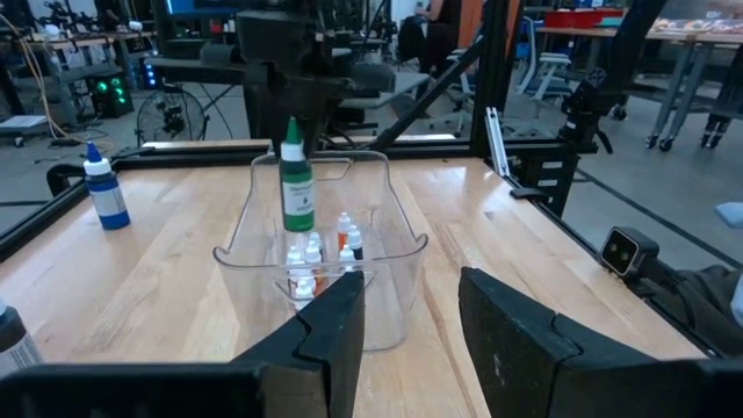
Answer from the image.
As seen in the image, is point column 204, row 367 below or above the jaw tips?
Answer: below
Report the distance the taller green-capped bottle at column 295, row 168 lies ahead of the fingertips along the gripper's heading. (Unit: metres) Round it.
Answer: 0.26 m
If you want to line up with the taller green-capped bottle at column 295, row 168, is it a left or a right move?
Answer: left
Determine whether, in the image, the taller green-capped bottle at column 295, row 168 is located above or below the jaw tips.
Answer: above
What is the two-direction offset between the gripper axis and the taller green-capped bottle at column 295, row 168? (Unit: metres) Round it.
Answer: 0.09 m to the left and 0.03 m down
